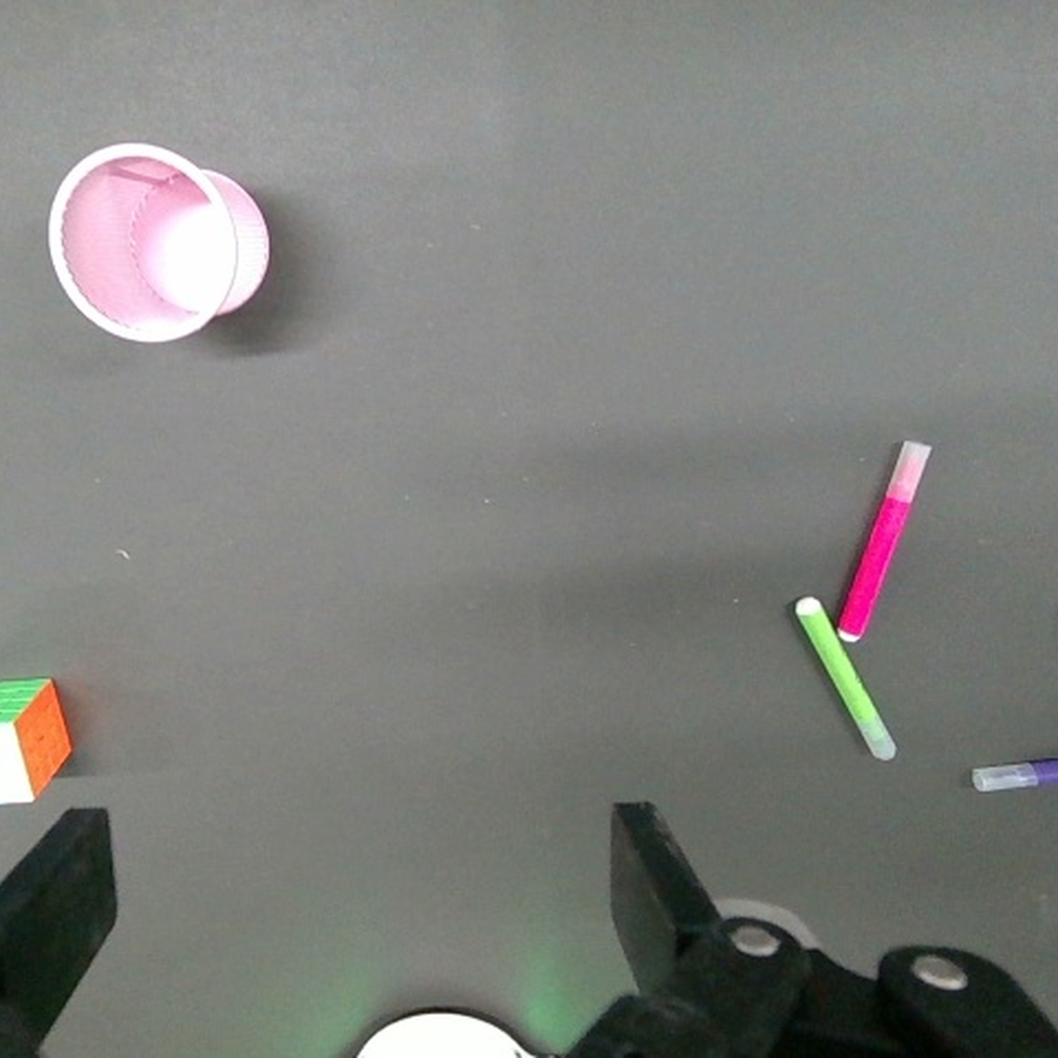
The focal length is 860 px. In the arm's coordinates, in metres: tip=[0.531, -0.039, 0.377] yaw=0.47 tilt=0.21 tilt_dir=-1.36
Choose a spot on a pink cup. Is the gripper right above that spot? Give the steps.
Pink cup: pixel (159, 243)
Going straight down, the gripper lands at: (435, 458)
Gap right in the image ≈ -0.159 m
Gap up in the image ≈ 0.130 m
Image right, in the arm's axes = (cos(yaw), sin(yaw)) = (cos(0.47), sin(0.47)) = (0.892, 0.453)
Image up, in the arm's axes = (-sin(yaw), cos(yaw)) = (-0.453, 0.892)
Move = gap right * image right + gap up * image up = -0.159 * (0.892, 0.453) + 0.130 * (-0.453, 0.892) = (-0.201, 0.044) m
Goal = tip + move = (0.531, -0.039) + (-0.201, 0.044) = (0.330, 0.005) m
Length of the move = sqrt((-0.201)^2 + 0.044^2) = 0.206 m
Lined up (within 0.02 m)? 0.206 >= 0.02, so no
